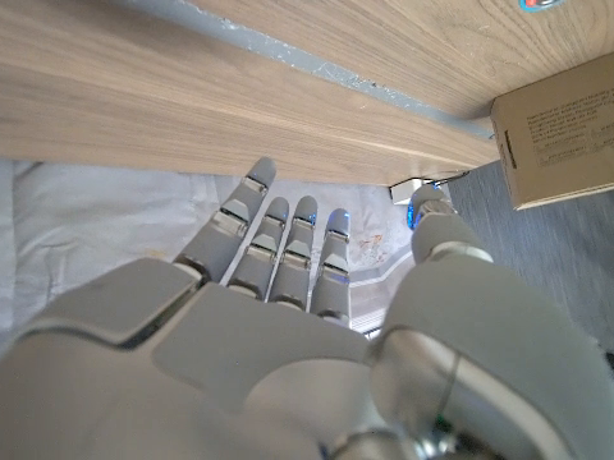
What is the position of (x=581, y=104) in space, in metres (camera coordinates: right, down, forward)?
(0.330, -0.140, 0.348)

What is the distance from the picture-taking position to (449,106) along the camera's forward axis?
393 mm

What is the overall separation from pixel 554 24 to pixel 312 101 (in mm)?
235

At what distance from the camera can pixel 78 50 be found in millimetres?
205

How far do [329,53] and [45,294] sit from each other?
14.79 inches

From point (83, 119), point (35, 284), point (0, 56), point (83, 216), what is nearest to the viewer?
point (0, 56)

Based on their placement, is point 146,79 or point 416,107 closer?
point 146,79

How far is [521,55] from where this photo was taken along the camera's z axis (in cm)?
30.9

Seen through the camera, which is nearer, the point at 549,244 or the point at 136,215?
the point at 136,215

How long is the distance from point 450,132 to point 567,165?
16.7 centimetres

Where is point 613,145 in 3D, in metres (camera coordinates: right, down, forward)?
(0.357, -0.091, 0.336)

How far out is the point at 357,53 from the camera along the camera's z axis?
0.855 ft

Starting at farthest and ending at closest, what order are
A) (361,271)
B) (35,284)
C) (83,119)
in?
1. (361,271)
2. (35,284)
3. (83,119)

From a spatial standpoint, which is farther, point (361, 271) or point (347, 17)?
point (361, 271)

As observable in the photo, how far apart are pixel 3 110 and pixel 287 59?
247mm

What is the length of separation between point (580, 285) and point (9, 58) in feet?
6.77

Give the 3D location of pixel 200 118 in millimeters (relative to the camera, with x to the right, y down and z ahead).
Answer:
(-115, -111, 308)

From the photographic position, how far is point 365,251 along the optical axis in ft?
2.17

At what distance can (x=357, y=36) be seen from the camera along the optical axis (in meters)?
0.24

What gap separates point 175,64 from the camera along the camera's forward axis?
0.764ft

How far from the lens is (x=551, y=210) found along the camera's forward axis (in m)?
1.57

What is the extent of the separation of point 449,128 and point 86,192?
0.53 metres

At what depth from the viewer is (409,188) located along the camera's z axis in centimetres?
74.0
